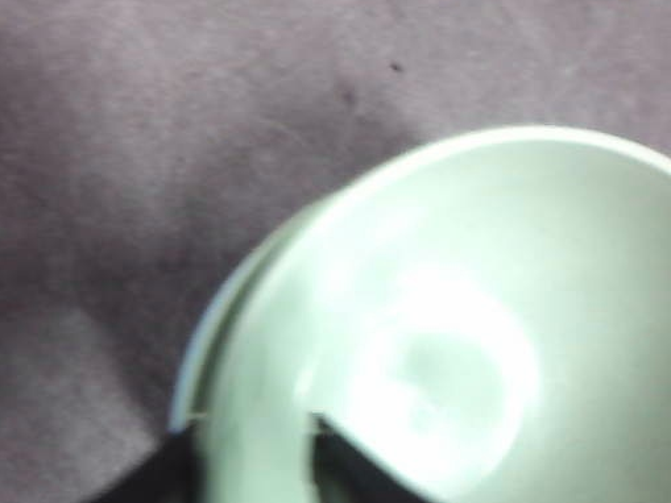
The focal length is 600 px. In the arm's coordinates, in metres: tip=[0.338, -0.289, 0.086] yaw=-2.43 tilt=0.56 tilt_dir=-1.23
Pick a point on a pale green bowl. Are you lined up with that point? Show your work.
Pale green bowl: pixel (467, 306)
Going straight down, the gripper lands at: (242, 430)
Offset right in the picture ≈ 0.077 m
Offset up in the picture ≈ 0.037 m
Picture right, in the arm's axes = (cos(yaw), sin(yaw)) = (cos(-2.43), sin(-2.43)) = (-0.757, -0.653)
Picture up, in the arm's axes = (-sin(yaw), cos(yaw)) = (0.653, -0.757)
Move = offset right × picture right + offset up × picture up = 0.077 × (-0.757, -0.653) + 0.037 × (0.653, -0.757) = (-0.034, -0.078) m
Goal = tip + move = (0.338, -0.289) + (-0.034, -0.078) = (0.304, -0.367) m
Length of the move = √((-0.034)² + (-0.078)²) = 0.085 m
Lined up (within 0.02 m)? 0.085 ≥ 0.02, so no
